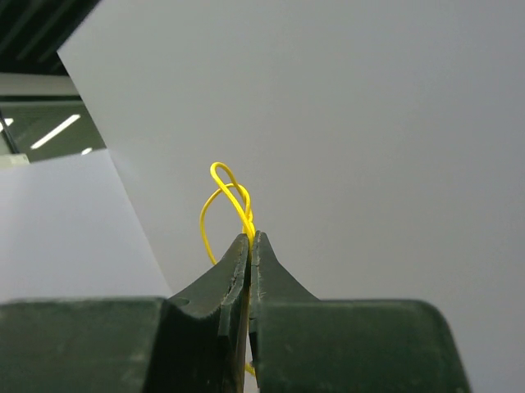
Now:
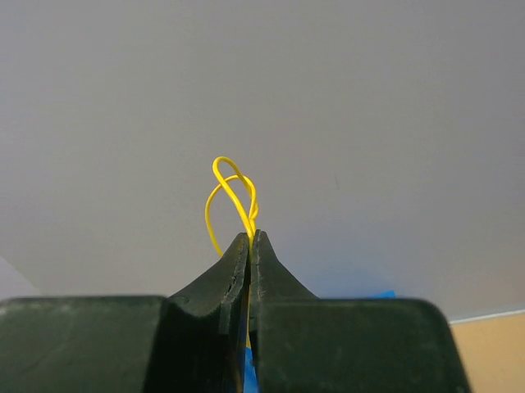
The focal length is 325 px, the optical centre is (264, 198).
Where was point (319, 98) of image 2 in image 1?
[422, 272]
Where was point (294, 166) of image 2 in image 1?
hidden
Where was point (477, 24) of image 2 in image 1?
out of view
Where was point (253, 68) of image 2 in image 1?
[375, 244]
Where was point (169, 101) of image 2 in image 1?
[314, 252]
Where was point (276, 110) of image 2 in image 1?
[388, 273]
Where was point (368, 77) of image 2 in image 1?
[462, 267]
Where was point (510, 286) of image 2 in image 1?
out of view
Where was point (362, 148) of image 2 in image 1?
[455, 314]
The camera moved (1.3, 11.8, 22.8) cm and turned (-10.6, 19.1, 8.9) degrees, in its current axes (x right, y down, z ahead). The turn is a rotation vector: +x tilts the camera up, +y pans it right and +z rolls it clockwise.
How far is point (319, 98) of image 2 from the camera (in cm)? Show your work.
Same point in image 1: (422, 272)
Lens distortion: small
Corrected for the turn = (422, 272) rotated by (10.6, -19.1, -8.9) degrees = (305, 192)
Parallax in y = 192 − 98 = 94 px
Pixels from centre = 192 − 198 = -6 px
Depth = (focal length × move down − pixels from centre × move ahead) / parallax = (325 × 11.8 − (-6) × 22.8) / 94 = (3835 − (-136.8)) / 94 = 3971.8 / 94 = 42.3 cm
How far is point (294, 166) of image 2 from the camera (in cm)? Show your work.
Same point in image 1: hidden, so can't triangulate
Estimated depth ≈ 46.5 cm
